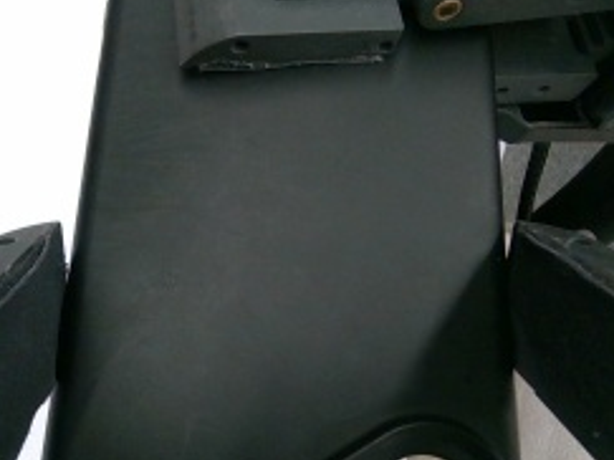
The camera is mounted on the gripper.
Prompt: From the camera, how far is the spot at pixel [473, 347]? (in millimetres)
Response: about 88 mm

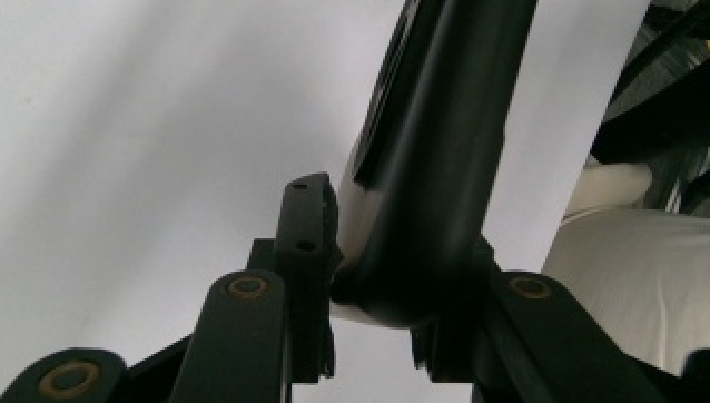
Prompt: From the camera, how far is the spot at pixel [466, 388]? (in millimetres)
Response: about 257 mm

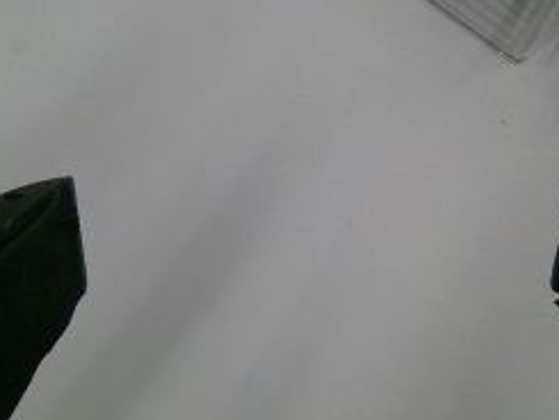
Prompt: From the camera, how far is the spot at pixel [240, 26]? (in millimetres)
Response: about 279 mm

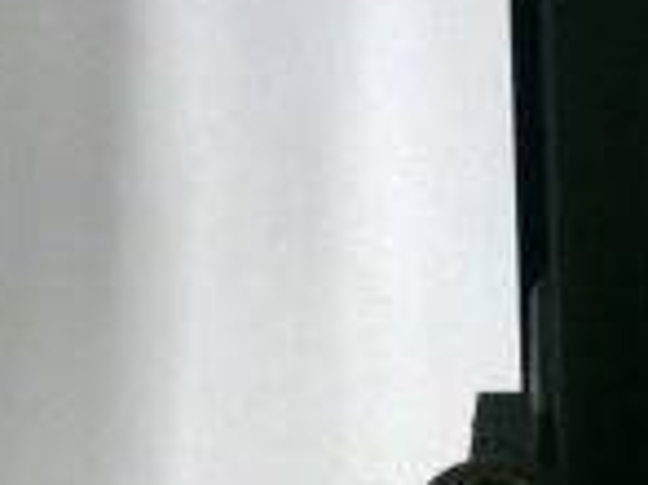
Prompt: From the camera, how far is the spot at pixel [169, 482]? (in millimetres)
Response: about 196 mm

